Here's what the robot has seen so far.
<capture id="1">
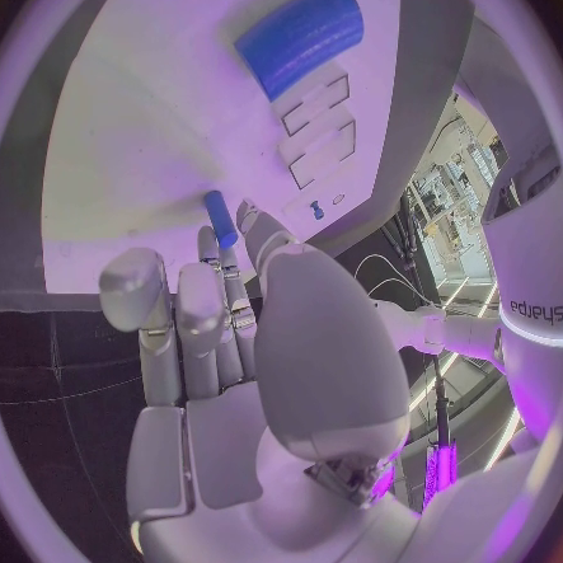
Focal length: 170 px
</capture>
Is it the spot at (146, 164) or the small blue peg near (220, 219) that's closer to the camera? The spot at (146, 164) is closer.
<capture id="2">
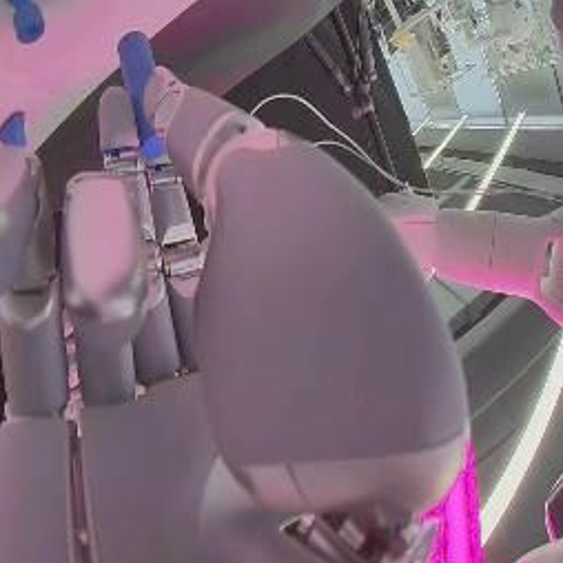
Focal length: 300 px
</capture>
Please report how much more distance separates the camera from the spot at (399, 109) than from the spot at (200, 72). 92 cm, approximately.
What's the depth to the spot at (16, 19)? 7 cm or so.
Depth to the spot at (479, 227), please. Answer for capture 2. It's about 39 cm away.
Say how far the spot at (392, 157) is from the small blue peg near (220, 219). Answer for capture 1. roughly 28 cm
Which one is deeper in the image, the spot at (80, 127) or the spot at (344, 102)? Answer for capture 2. My answer is the spot at (344, 102).
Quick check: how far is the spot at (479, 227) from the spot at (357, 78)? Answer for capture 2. Best guess: 39 cm.
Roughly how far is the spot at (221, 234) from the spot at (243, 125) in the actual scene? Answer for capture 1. About 7 cm apart.
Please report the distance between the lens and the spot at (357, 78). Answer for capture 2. About 61 cm from the camera.
